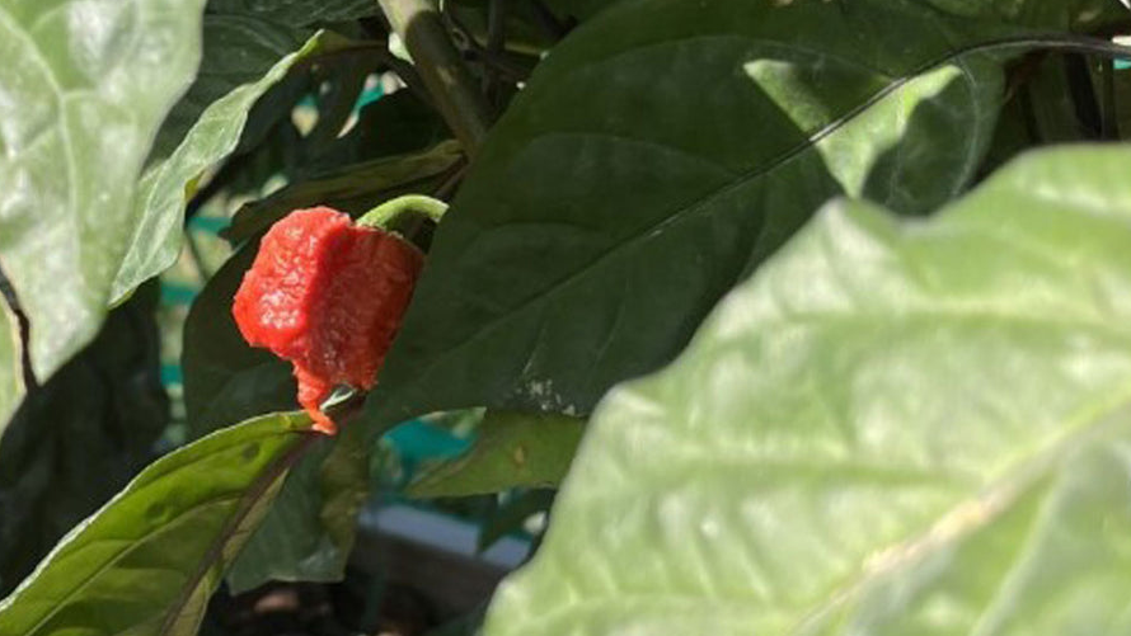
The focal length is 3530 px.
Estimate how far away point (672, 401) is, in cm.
50.2
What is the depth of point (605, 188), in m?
0.634
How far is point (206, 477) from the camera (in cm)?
68.5
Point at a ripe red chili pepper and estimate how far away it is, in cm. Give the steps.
Location: (327, 301)
Edges: (314, 427), (343, 215)
Size in the image = sqrt((343 - 314)^2 + (427 - 215)^2) = 214 px
Physical size: about 4.0 cm
Distance = focal length * physical size / size in the image = 3530 * 4.0 / 214 = 66.0 cm
